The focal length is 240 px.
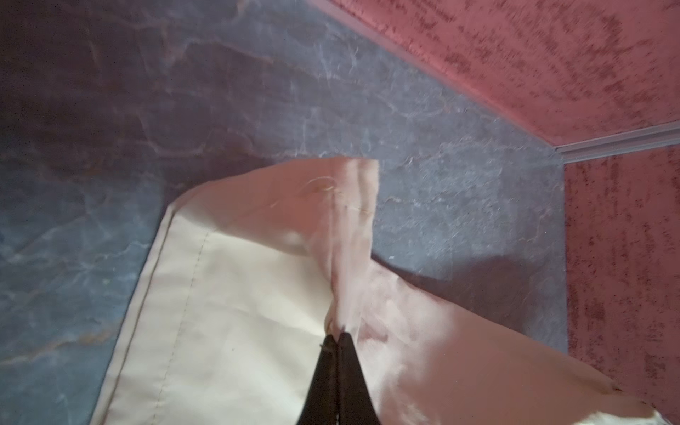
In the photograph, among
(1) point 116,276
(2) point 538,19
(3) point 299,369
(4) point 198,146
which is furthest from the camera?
(2) point 538,19

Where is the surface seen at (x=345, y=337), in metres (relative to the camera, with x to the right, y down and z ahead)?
(0.003, 0.044, 0.089)

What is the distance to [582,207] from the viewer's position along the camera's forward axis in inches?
21.99

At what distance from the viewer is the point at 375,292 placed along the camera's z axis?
23.5 cm

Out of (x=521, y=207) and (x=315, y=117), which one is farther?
(x=521, y=207)

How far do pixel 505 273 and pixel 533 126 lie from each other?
29.5cm

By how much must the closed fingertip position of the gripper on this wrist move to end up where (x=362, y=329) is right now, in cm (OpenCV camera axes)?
(2.4, 5.4, 13.0)

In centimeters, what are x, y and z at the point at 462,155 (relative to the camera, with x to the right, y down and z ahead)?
(17.4, -7.2, 33.1)

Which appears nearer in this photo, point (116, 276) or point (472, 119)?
point (116, 276)

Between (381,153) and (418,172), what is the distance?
58mm

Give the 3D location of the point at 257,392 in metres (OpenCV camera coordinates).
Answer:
(-0.057, 0.122, 0.172)

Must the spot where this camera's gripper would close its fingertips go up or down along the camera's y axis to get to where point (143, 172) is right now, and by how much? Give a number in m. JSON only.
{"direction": "up", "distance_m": 0.073}

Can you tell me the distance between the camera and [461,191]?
32.5 cm

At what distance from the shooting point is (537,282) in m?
0.443

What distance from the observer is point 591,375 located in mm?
258

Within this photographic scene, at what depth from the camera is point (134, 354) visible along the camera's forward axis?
0.141 meters

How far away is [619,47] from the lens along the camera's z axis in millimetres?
277

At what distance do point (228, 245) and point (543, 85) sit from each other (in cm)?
46.7

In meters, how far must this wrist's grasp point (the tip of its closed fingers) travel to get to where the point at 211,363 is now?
0.115

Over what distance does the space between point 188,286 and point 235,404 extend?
0.276 feet

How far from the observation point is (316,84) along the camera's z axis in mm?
215

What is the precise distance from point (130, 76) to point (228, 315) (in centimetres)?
15.6

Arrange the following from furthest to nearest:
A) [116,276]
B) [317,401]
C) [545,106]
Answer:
[545,106] → [116,276] → [317,401]

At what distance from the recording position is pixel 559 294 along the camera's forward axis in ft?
1.633

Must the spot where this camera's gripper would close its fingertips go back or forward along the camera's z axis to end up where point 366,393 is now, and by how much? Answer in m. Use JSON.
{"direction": "back", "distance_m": 0.028}

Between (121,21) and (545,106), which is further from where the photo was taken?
(545,106)

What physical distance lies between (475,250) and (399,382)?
0.196 meters
